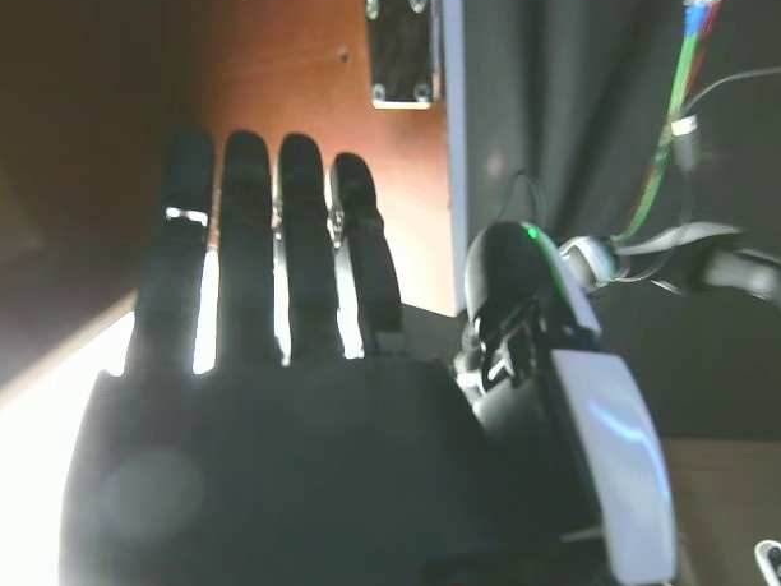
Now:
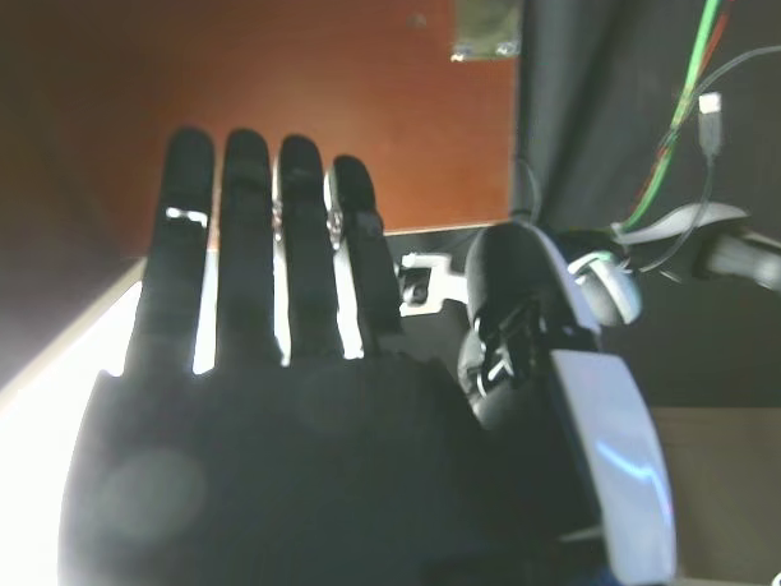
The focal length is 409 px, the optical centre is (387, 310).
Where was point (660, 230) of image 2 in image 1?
[655, 245]
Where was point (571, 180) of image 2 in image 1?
[579, 210]
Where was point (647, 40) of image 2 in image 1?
[646, 83]
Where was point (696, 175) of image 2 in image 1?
[698, 205]
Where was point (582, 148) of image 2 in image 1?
[589, 180]
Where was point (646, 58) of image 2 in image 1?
[645, 99]
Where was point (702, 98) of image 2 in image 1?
[679, 122]
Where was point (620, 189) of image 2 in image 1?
[627, 219]
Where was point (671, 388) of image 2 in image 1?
[688, 419]
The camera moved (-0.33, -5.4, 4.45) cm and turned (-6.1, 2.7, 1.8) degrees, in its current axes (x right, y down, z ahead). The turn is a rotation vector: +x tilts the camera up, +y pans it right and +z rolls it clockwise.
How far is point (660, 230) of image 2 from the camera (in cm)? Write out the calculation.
Match in image 1: (655, 245)
Lens distortion: too large to triangulate
Estimated depth ≈ 45.1 cm
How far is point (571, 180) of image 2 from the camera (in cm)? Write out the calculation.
Match in image 1: (579, 210)
Lens distortion: small
With the camera's turn undone = (579, 210) rotated by (6.1, -2.7, -1.8) degrees = (558, 159)
Parallax in y = 159 − 180 = -21 px
Pixels from centre = 159 − 310 = -151 px
Depth = (focal length × move down − pixels from centre × move ahead) ÷ parallax = (409 × (-5.4) − (-151) × 4.45) ÷ (-21) = (-2208.6 − (-671.95)) ÷ (-21) = -1536.65 ÷ (-21) = 73.2 cm
